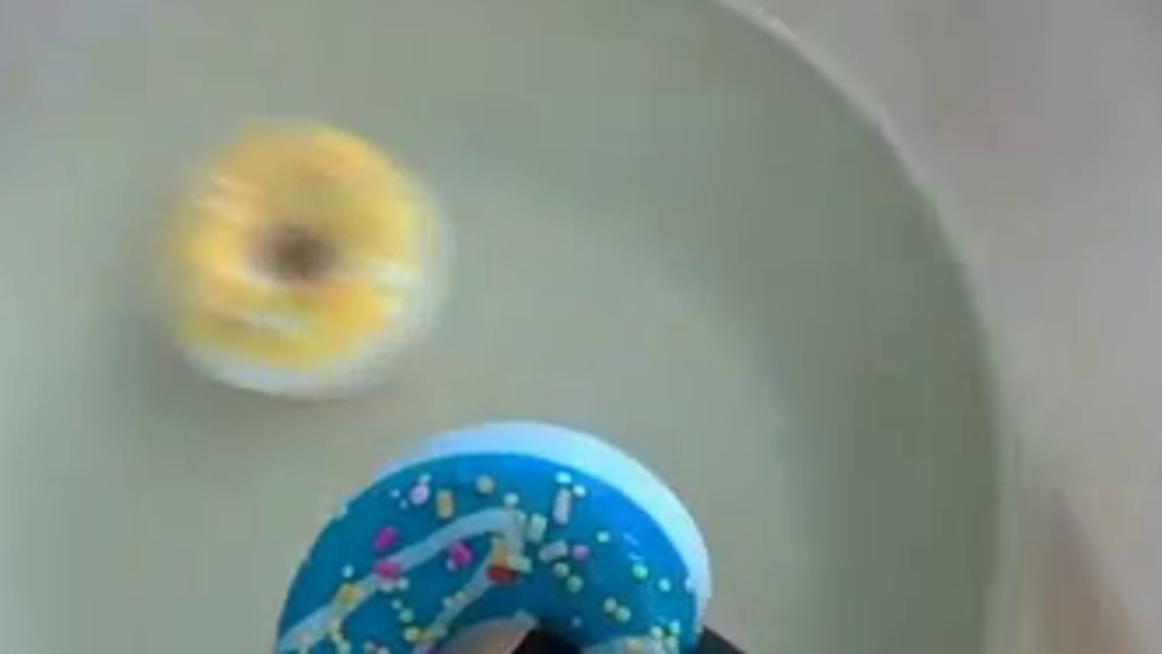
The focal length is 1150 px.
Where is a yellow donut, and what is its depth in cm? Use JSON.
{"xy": [295, 260], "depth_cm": 19.0}
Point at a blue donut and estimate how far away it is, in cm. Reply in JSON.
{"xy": [519, 522], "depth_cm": 9.3}
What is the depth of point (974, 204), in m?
0.20
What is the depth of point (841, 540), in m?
0.18
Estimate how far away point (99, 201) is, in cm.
20.8
